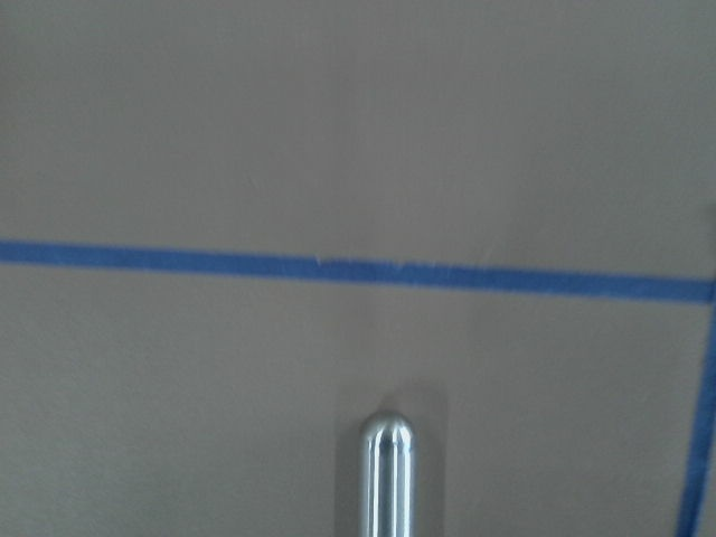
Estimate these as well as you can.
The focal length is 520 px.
1. Check whether the distance from the camera to point 426,228 exceeds 40 cm.
a) Yes
b) No
b
2. How far from the camera would you say point 662,112 is?
a) 36 cm
b) 20 cm
b
3. Less than 50 cm from the camera: is that where point 639,404 is?
a) Yes
b) No
a
